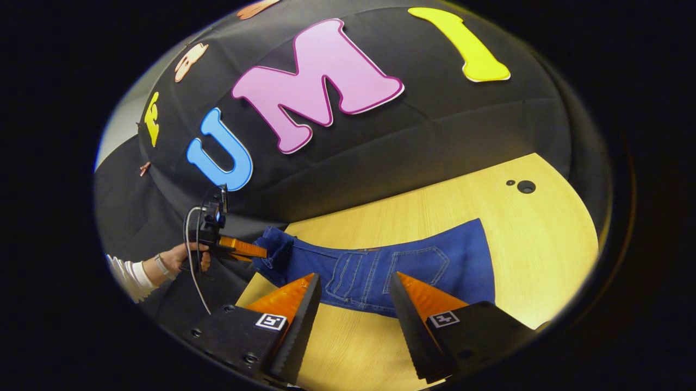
Input: how far is point [417, 140] from point [230, 142] in real life
Answer in cm. Just the number.
Output: 57.4
Input: Which is the more faraway one, point [417, 140] or point [398, 307]?
Output: point [417, 140]
Input: In this image, which is closer: point [230, 142] or point [364, 120]?
Output: point [364, 120]
Input: Given point [374, 234] and point [305, 123], return the one farther from the camera.
Output: point [374, 234]
Input: Tell me the distance from the camera to point [479, 130]. Answer in cm. Just the number.
Output: 31.1
Input: I'd like to know the distance between point [374, 234] and point [305, 123]. Answer in cm. Just the number.
Output: 39.5
